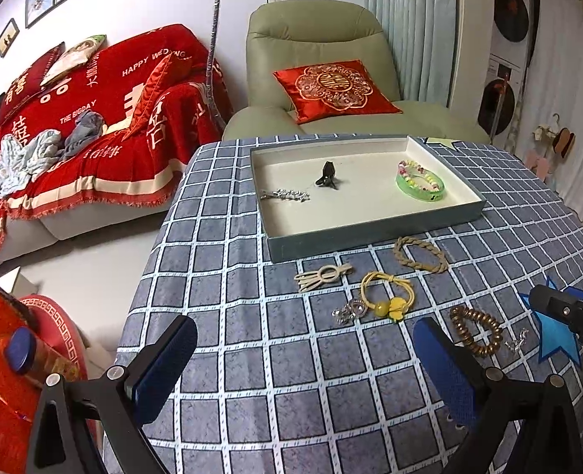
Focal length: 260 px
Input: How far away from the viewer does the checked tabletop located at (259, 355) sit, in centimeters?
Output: 19.1 cm
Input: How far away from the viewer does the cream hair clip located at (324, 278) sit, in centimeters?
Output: 24.0 cm
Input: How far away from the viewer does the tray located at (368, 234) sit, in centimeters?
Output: 25.9 cm
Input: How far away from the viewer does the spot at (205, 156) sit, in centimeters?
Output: 44.4 cm
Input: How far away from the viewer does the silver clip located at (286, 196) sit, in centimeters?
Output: 33.0 cm
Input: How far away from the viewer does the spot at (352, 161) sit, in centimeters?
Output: 40.0 cm
